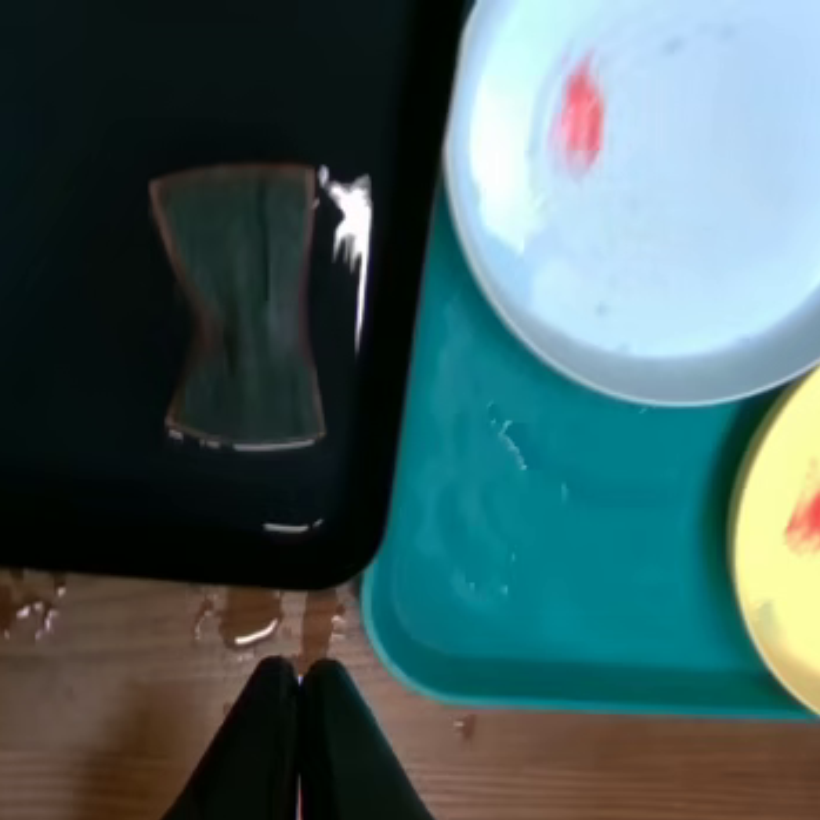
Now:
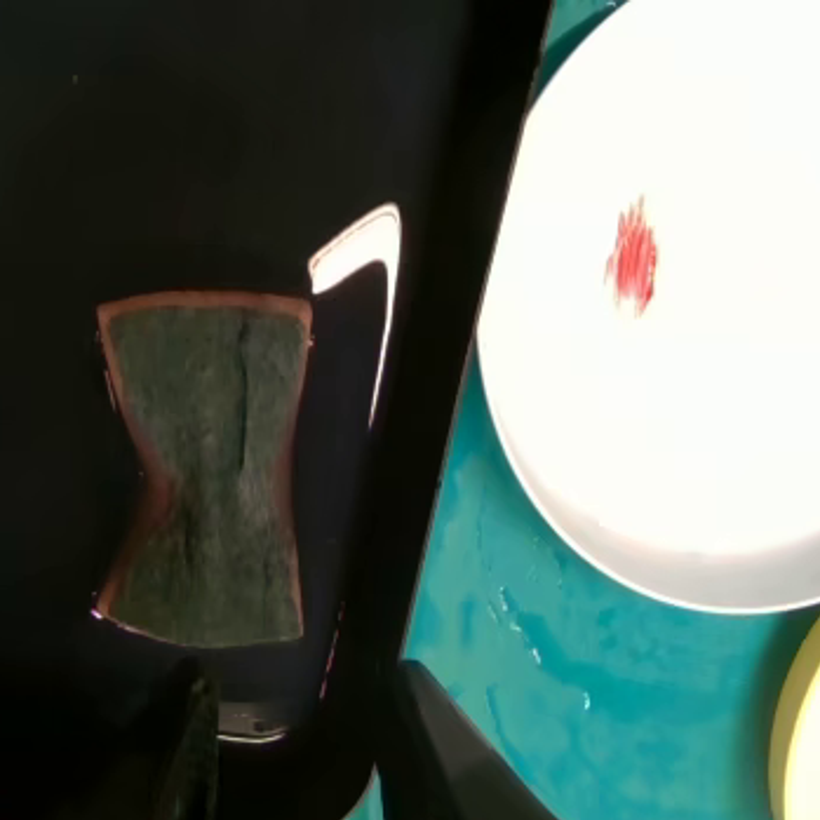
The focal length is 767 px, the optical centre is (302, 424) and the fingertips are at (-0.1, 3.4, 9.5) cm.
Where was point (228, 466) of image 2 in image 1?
[257, 302]
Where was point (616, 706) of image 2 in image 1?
[592, 495]
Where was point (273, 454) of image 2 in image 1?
[292, 290]
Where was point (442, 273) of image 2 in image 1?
[414, 136]
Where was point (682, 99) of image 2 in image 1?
out of view
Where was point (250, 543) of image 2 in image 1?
[279, 363]
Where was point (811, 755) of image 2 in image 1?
[758, 532]
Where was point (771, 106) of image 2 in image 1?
out of view
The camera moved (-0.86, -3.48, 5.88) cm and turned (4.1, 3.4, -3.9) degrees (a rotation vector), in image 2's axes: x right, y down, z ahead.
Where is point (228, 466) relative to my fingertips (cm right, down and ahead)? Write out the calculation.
Same point in image 1: (257, 302)
Lens distortion: small
Without the rotation = (257, 302) rotated by (-4.1, -3.4, 3.9) degrees = (218, 353)
Shift in y = 353 − 466 = -113 px
Pixels from centre = 353 − 424 = -71 px
Depth = (focal length × move down − pixels from centre × move ahead) ÷ shift = (767 × (-3.48) − (-71) × 5.88) ÷ (-113) = (-2669.16 − (-417.48)) ÷ (-113) = -2251.68 ÷ (-113) = 19.9 cm
Right of the camera = (x − centre x) × depth ÷ focal length = (228 − 302) × 19.9 ÷ 767 = -1.9 cm
Down from the camera = (y − centre y) × depth ÷ focal length = (466 − 424) × 19.9 ÷ 767 = 1.1 cm
From the fingertips = (right, down, depth) − fingertips = (-1.9, 1.1, 19.9) − (-0.1, 3.4, 9.5) = (-1.8, -2.3, 10.4) cm
Is that point where the fingertips would close? no
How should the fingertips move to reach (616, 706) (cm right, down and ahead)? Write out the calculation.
Same point in image 1: (592, 495)
Lens distortion: small
Without the rotation = (592, 495) rotated by (-4.1, -3.4, 3.9) degrees = (536, 567)
Shift in y = 567 − 706 = -139 px
Pixels from centre = 567 − 424 = 143 px
Depth = (focal length × move down − pixels from centre × move ahead) ÷ shift = (767 × (-3.48) − 143 × 5.88) ÷ (-139) = (-2669.16 − 840.84) ÷ (-139) = -3510 ÷ (-139) = 25.3 cm
Right of the camera ≈ 10.5 cm
Down from the camera ≈ 9.4 cm
From the fingertips = (right, down, depth) − fingertips = (10.5, 9.4, 25.3) − (-0.1, 3.4, 9.5) = (10.6, 6.0, 15.8) cm
Is that point where the fingertips would close? no
